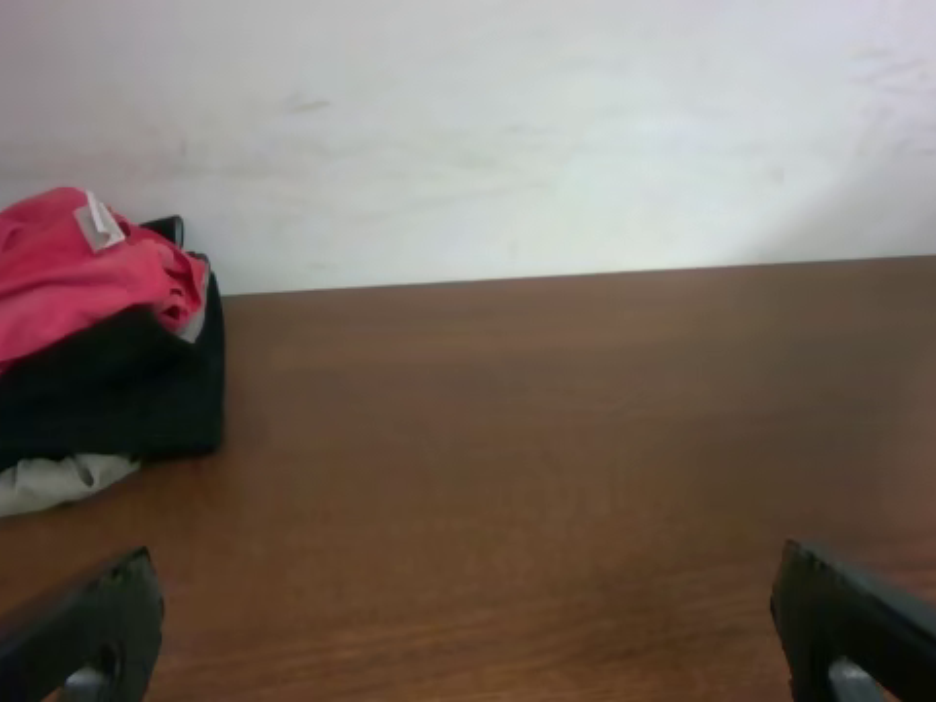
lateral correction for the white cloth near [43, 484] (cm) = left 23
the dark garment near [116, 392] distance from viewpoint (cm) = 38
required lateral move for the dark garment near [116, 392] = left
fingertips to the white cloth along approach axis (cm) = 20
